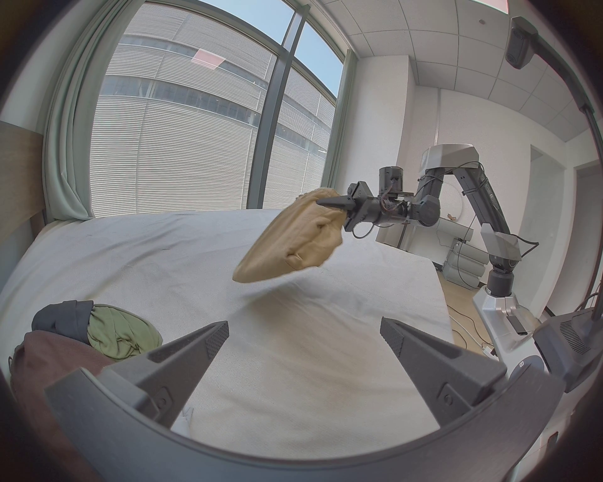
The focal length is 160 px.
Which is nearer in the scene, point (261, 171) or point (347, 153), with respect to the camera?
point (261, 171)

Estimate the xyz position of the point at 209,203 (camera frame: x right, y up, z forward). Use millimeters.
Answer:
(-767, 317, 1233)

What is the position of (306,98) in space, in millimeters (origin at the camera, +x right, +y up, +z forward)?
(68, 1693, 1536)

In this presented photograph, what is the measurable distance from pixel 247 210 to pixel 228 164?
0.442 m

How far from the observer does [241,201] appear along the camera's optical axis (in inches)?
59.01

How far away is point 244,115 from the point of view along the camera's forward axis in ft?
3.825

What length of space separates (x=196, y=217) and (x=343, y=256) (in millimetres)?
860

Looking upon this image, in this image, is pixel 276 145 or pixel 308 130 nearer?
pixel 276 145

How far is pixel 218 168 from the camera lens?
1.187 metres

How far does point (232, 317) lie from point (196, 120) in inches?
53.71

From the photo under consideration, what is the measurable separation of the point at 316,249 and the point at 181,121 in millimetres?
1340

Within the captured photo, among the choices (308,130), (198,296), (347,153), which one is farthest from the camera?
(347,153)

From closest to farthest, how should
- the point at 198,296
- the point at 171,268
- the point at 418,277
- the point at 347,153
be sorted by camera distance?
the point at 198,296
the point at 171,268
the point at 418,277
the point at 347,153

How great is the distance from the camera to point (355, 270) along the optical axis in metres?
0.606

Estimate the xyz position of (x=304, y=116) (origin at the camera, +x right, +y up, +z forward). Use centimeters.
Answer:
(4.1, 144.4, 160.5)

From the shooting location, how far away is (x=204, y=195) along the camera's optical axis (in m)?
1.175

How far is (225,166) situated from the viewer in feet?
4.031

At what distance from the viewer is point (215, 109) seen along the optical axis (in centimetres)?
96.1

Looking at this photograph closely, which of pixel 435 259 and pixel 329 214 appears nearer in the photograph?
pixel 329 214

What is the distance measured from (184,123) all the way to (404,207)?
4.594 ft

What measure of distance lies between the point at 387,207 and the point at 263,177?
135.5cm

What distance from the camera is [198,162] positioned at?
1.036 metres

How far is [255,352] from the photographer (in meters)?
0.233
